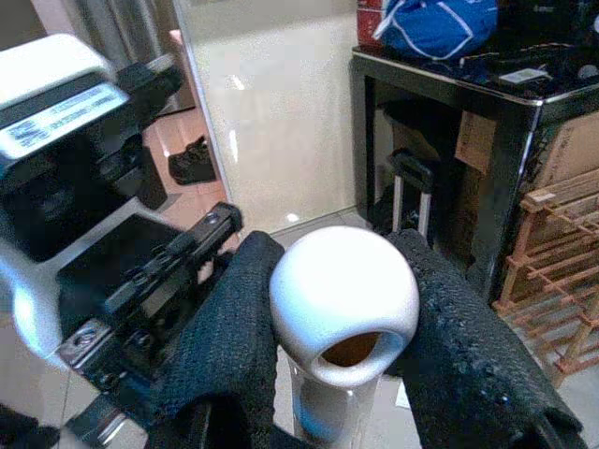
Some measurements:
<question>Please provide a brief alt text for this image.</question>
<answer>Robot gripper holding a rounded white object indoors</answer>
<question>Depth reading at the white knob at (344, 301) in meters? A rough figure will do. Just the number.</question>
<answer>0.07</answer>
<question>narrower than 0.02 metres, the white knob at (344, 301)? True or false?</question>
<answer>False.</answer>
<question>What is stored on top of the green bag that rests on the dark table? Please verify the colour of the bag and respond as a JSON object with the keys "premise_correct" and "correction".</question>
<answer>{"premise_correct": false, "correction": "The bag on the dark table is blue with white trim, not green."}</answer>
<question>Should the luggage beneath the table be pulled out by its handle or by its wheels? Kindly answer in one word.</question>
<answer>Handle</answer>
